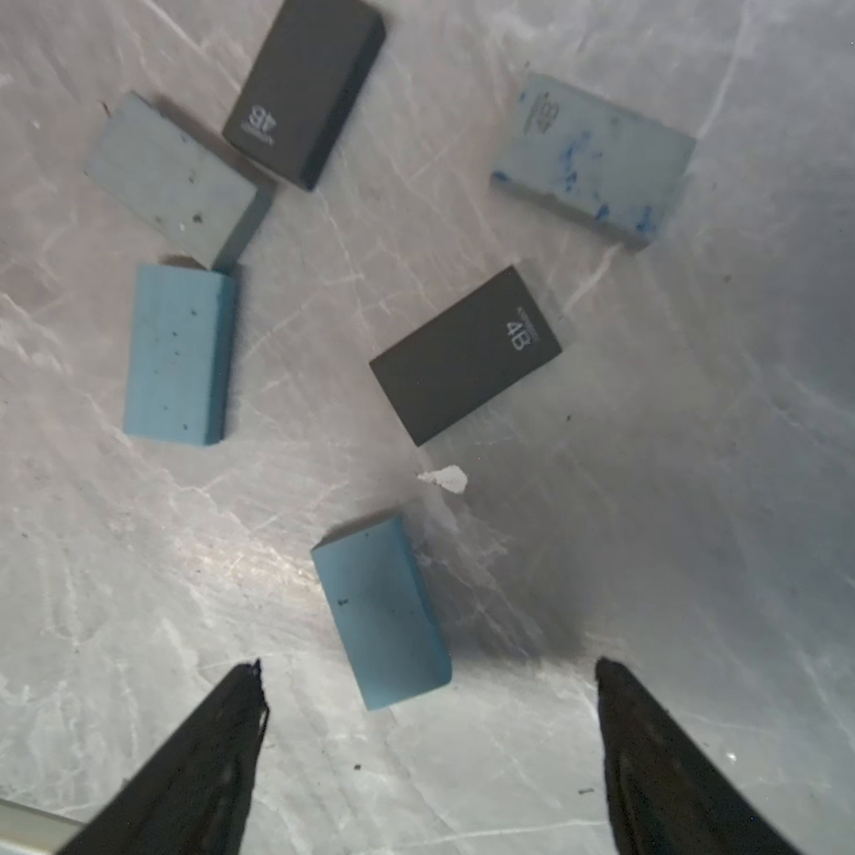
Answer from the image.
Swinging the camera left or right: which one points it more away from the grey eraser seen at (588, 158)?
[A] right
[B] left
B
With scissors working up from the picture's bottom, which of the blue eraser seen at (365, 562) or the grey eraser seen at (588, 158) do they reach first?
[A] the grey eraser
[B] the blue eraser
B
If my eyes are on the dark eraser seen at (489, 340) and I'm where the camera is, should I glance left or right to spot the black eraser seen at (323, 43)?
[A] right
[B] left
B
If the photo were flipped upside down, which of the black eraser seen at (323, 43) or the blue eraser seen at (365, 562) would end up nearer the top edge?
[A] the black eraser
[B] the blue eraser
B
Measuring sideways from the grey eraser seen at (588, 158), which edge of the frame, right or left, could a ruler reach only in the longest distance?
[A] right
[B] left
B
If the dark eraser seen at (489, 340) and the black eraser seen at (323, 43) were packed in a box in reverse order from how the photo shows them, which side would the dark eraser seen at (489, 340) be on, left or right?
[A] left
[B] right
A
